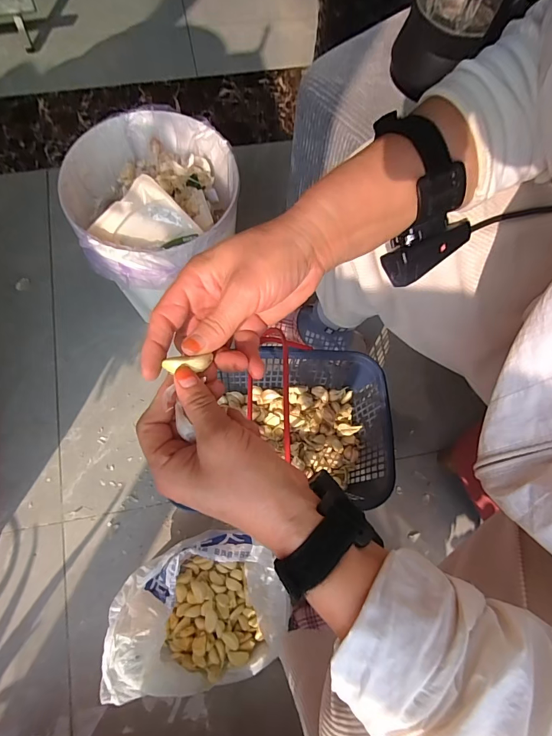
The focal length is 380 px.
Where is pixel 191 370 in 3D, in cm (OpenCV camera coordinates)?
(-5.6, 0.5, 24.8)

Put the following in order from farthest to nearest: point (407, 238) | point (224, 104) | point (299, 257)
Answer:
point (224, 104), point (407, 238), point (299, 257)

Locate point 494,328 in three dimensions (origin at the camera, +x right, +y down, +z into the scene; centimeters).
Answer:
(21.6, -3.4, 39.2)

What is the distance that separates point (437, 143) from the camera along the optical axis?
0.288 metres

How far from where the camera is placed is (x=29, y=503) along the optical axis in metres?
0.617

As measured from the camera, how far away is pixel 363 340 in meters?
0.788

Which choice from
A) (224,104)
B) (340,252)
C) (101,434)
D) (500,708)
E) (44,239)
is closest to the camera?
(500,708)

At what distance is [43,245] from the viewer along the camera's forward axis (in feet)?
2.601

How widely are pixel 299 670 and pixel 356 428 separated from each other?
364 mm

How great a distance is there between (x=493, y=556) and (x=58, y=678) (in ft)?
2.098

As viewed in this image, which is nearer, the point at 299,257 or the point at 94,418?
the point at 299,257

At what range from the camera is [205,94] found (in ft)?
3.302

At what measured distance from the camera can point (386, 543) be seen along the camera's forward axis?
63.9cm

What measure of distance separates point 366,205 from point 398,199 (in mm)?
26

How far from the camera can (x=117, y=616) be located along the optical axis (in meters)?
0.469

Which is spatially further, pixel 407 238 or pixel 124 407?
pixel 124 407

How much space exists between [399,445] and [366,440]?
13.3cm

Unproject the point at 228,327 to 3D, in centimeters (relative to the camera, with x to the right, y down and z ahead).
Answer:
(-3.2, -2.5, 25.9)

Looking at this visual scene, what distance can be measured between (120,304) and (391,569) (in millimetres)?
723

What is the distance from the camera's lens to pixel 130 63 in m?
1.084

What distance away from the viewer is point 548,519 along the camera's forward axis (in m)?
0.206

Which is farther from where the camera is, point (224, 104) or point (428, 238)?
point (224, 104)

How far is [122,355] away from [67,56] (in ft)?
2.736
